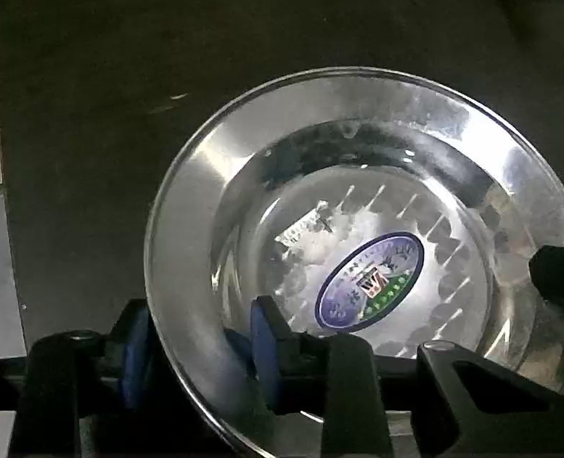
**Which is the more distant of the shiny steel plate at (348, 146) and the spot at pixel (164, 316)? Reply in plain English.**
The shiny steel plate at (348, 146) lies farther out.

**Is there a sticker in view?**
Yes, an oval one.

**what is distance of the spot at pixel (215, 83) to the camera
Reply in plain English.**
Close to 253 mm.

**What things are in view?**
Metal plate, stickers, dark surface, black gripper fingers

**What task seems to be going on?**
The gripper seems to be picking up or placing a metal plate.

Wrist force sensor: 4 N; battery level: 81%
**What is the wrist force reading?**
The wrist force sensor reads 4 N.

